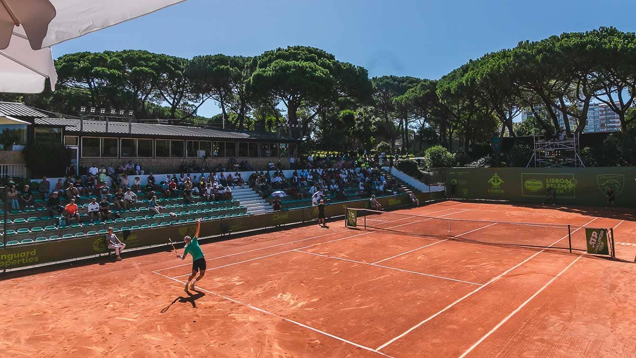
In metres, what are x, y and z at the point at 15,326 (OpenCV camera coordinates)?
(-7.13, 3.49, 9.77)

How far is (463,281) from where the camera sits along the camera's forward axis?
12.7 meters

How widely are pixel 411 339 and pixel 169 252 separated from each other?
42.1 feet

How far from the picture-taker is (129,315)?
1033 cm

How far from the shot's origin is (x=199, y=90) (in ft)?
183

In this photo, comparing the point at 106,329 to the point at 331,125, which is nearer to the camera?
the point at 106,329

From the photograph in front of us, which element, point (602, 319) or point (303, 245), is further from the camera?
point (303, 245)

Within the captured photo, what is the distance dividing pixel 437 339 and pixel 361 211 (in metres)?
20.8

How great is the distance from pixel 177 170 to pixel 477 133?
34919mm

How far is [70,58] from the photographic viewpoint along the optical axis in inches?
1973

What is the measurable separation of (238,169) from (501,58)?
27.3m

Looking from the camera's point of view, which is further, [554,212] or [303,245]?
[554,212]

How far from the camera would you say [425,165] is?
48631 mm

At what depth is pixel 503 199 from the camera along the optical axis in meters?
35.9

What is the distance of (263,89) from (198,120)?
1901 centimetres

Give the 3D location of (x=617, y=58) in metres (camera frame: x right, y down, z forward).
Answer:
(24.24, -9.73, 33.31)

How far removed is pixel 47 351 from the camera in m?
8.46

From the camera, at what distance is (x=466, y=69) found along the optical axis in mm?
48907

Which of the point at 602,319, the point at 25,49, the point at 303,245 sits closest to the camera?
the point at 25,49

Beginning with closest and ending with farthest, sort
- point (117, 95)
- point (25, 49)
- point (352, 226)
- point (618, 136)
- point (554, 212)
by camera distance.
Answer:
1. point (25, 49)
2. point (352, 226)
3. point (554, 212)
4. point (618, 136)
5. point (117, 95)

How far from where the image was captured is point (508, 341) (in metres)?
8.47

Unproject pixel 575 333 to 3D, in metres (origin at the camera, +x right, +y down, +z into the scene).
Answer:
(5.58, 3.35, 8.73)

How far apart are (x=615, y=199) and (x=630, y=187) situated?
4.07 ft
